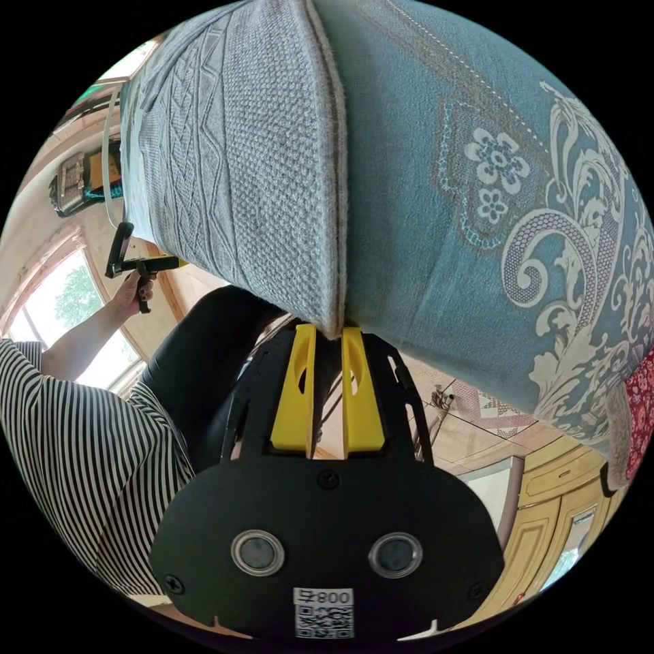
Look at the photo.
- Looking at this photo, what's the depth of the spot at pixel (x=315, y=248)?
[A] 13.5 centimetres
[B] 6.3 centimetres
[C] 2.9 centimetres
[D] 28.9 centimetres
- [A]
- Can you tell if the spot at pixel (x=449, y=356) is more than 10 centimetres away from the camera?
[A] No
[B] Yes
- [B]
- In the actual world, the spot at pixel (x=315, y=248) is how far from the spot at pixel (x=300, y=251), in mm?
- 16 millimetres.
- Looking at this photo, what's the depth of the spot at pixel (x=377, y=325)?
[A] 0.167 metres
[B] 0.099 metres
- [A]
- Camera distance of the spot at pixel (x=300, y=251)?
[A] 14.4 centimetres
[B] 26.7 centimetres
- [A]
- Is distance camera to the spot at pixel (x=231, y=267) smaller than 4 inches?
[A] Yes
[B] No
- [B]
